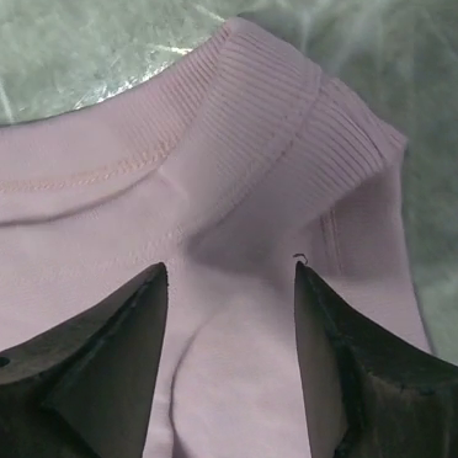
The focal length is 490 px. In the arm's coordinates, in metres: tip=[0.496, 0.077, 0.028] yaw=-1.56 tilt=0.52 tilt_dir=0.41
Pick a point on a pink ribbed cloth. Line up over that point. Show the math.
Pink ribbed cloth: pixel (240, 163)
Going straight down, the gripper lands at: (238, 259)
Offset right in the image ≈ 0.001 m
Offset up in the image ≈ 0.033 m
Image right, in the arm's axes = (cos(yaw), sin(yaw)) = (cos(-1.56), sin(-1.56)) = (0.011, -1.000)
Image up, in the arm's axes = (-sin(yaw), cos(yaw)) = (1.000, 0.011)
Move = offset right · image right + offset up · image up = 0.001 · (0.011, -1.000) + 0.033 · (1.000, 0.011) = (0.033, -0.001) m
Target = tip + move = (0.496, 0.077) + (0.033, -0.001) = (0.529, 0.076) m
Distance to move = √(0.033² + (-0.001)²) = 0.033 m
Lined up already (within 0.02 m)? 0.033 ≥ 0.02, so no
